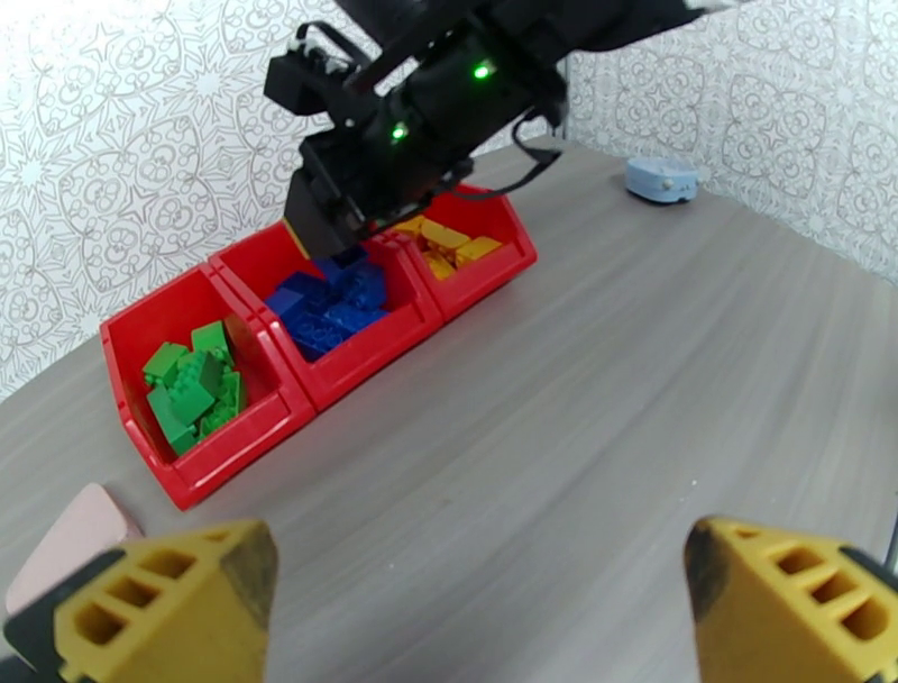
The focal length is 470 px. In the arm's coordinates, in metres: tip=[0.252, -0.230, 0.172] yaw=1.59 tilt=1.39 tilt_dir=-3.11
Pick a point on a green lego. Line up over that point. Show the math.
Green lego: at (179, 435)
Spot straight below the gripper: (485, 673)
Gap right in the image: about -0.210 m
Gap up in the image: about 0.127 m
Image right, in the arm's axes = (cos(yaw), sin(yaw)) = (cos(1.59), sin(1.59)) = (-0.019, 1.000)
Image up, in the arm's axes = (-sin(yaw), cos(yaw)) = (-1.000, -0.019)
Move = gap right * image right + gap up * image up = -0.210 * (-0.019, 1.000) + 0.127 * (-1.000, -0.019) = (-0.123, -0.212) m
New position = tip + move = (0.252, -0.230) + (-0.123, -0.212) = (0.129, -0.442) m
Length of the move = sqrt((-0.123)^2 + (-0.212)^2) = 0.245 m
Lined up already (within 0.02 m)? 0.245 >= 0.02, so no
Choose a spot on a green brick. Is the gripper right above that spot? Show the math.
Green brick: at (194, 392)
Spot straight below the gripper: (485, 673)
Gap right in the image: about -0.193 m
Gap up in the image: about 0.149 m
Image right, in the arm's axes = (cos(yaw), sin(yaw)) = (cos(1.59), sin(1.59)) = (-0.019, 1.000)
Image up, in the arm's axes = (-sin(yaw), cos(yaw)) = (-1.000, -0.019)
Move = gap right * image right + gap up * image up = -0.193 * (-0.019, 1.000) + 0.149 * (-1.000, -0.019) = (-0.145, -0.196) m
New position = tip + move = (0.252, -0.230) + (-0.145, -0.196) = (0.107, -0.426) m
Length of the move = sqrt((-0.145)^2 + (-0.196)^2) = 0.244 m
Lined up (within 0.02 m)? 0.244 >= 0.02, so no
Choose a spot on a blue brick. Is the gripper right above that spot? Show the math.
Blue brick: at (363, 290)
Spot straight below the gripper: (485, 673)
Gap right in the image: about -0.091 m
Gap up in the image: about 0.270 m
Image right, in the arm's axes = (cos(yaw), sin(yaw)) = (cos(1.59), sin(1.59)) = (-0.019, 1.000)
Image up, in the arm's axes = (-sin(yaw), cos(yaw)) = (-1.000, -0.019)
Move = gap right * image right + gap up * image up = -0.091 * (-0.019, 1.000) + 0.270 * (-1.000, -0.019) = (-0.268, -0.096) m
New position = tip + move = (0.252, -0.230) + (-0.268, -0.096) = (-0.016, -0.326) m
Length of the move = sqrt((-0.268)^2 + (-0.096)^2) = 0.285 m
Lined up (within 0.02 m)? 0.285 >= 0.02, so no
